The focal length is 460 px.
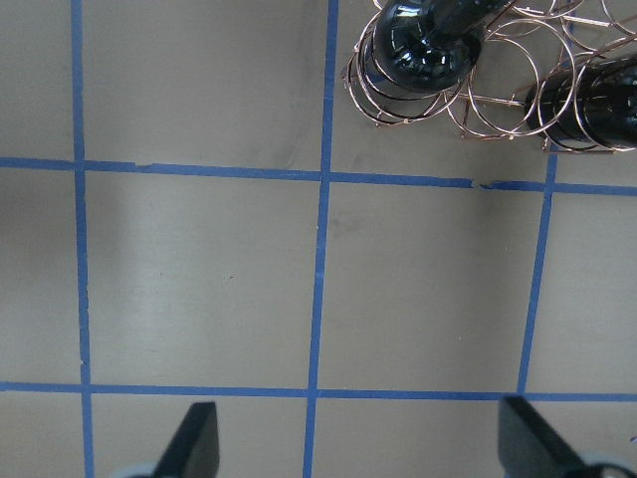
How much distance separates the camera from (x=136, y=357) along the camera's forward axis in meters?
0.49

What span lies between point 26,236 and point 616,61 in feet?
1.81

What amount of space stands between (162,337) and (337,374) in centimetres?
19.4

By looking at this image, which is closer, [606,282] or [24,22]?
[24,22]

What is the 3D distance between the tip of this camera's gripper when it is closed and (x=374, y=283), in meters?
0.34

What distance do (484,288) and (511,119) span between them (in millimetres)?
179

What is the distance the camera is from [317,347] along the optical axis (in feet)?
1.64

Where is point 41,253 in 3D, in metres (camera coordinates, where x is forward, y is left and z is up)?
(0.468, 0.289, -0.018)

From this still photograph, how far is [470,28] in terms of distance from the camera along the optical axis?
248 mm

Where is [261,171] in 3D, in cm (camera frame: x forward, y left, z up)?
(46.5, 6.4, 6.5)

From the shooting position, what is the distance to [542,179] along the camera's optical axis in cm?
48.2

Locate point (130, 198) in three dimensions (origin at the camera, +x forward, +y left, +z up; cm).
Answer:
(46.3, 19.5, 3.8)

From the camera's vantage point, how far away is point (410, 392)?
0.52 m

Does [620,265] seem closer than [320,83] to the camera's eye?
No

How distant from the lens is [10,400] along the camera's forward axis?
19.42 inches

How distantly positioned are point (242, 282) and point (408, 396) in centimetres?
22.7

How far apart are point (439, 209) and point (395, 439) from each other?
267mm

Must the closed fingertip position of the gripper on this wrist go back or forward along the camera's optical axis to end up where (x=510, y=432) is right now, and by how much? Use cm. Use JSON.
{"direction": "back", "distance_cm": 2.3}

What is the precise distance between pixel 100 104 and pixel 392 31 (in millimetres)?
304

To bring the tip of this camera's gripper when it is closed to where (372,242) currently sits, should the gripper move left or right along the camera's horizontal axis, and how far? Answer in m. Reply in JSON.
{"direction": "right", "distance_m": 0.040}

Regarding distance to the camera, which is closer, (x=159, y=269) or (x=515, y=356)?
(x=159, y=269)

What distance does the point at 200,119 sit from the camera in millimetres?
453

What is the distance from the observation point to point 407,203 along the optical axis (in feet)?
1.57

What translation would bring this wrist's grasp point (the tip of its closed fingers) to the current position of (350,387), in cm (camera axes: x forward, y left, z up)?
(35.2, -1.8, -10.9)

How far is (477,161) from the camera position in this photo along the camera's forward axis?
18.70 inches
